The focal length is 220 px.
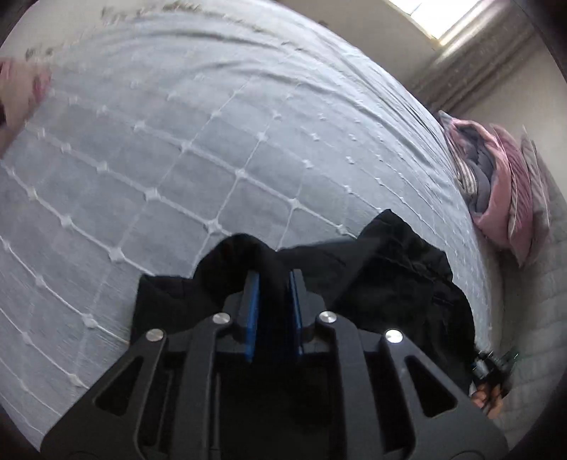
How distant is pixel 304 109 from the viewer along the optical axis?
0.325m

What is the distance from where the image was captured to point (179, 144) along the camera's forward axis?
0.696 ft

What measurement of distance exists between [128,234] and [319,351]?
0.177m

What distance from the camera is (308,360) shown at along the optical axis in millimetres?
66

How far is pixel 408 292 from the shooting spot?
24.0 centimetres

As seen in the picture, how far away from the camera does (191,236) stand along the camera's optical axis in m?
0.185

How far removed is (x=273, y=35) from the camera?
1.417ft

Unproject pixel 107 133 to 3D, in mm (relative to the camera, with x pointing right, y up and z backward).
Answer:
(-192, 103, -178)

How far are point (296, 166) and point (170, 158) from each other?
0.150m

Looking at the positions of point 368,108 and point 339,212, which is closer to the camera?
point 339,212

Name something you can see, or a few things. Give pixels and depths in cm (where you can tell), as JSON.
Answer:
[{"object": "bed", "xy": [177, 149], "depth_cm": 20.9}, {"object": "black garment", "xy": [389, 262]}]

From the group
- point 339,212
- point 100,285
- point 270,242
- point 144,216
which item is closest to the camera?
point 100,285

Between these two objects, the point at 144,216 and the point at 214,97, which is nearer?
the point at 144,216

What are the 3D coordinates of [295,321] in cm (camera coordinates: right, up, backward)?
(0.8, -3.8, -8.0)

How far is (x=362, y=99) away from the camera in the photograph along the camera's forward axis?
456mm

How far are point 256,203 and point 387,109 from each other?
1.788 ft

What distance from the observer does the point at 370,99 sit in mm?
483

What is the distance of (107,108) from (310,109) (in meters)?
0.313
